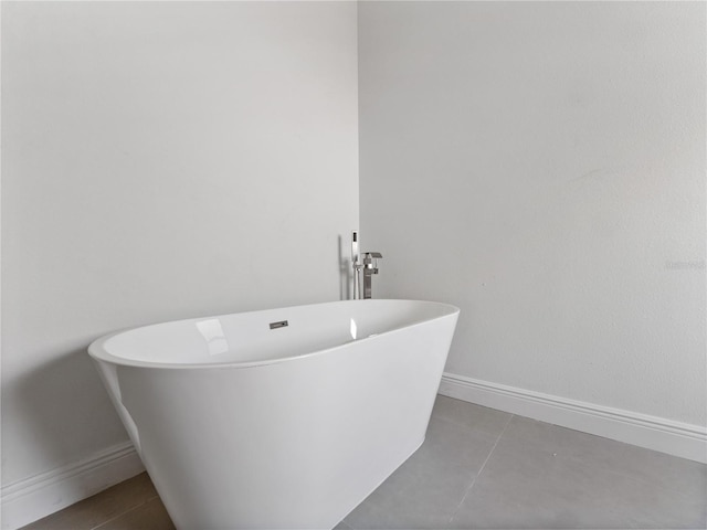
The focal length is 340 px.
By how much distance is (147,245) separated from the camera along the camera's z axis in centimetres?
121

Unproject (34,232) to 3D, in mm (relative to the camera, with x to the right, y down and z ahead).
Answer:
(-916, -94, 974)

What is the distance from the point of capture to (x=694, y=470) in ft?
3.76

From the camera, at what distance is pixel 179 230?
129 centimetres

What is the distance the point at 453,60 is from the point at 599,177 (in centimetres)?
92

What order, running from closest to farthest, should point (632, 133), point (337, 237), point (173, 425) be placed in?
1. point (173, 425)
2. point (632, 133)
3. point (337, 237)

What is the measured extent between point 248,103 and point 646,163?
64.3 inches

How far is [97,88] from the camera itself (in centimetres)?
109

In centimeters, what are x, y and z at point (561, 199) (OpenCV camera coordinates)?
(88, -28, 144)

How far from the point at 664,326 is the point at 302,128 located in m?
1.79

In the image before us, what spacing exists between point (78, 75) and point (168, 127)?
276 mm

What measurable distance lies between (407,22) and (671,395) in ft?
6.98

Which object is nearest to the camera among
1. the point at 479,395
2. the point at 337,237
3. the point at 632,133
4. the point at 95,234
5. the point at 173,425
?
the point at 173,425

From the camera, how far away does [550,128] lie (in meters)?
1.46

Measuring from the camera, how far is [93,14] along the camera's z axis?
3.53 ft

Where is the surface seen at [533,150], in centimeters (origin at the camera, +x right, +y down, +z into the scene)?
(80, -51, 150)

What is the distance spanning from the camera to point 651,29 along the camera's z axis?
1.24m

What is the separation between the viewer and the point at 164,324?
1.13 meters

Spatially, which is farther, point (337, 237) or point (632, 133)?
point (337, 237)

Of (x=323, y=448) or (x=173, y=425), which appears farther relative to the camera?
(x=323, y=448)

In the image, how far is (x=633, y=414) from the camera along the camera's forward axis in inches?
51.4

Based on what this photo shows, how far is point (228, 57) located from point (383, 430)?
1.58m

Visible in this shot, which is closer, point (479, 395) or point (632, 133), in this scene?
point (632, 133)
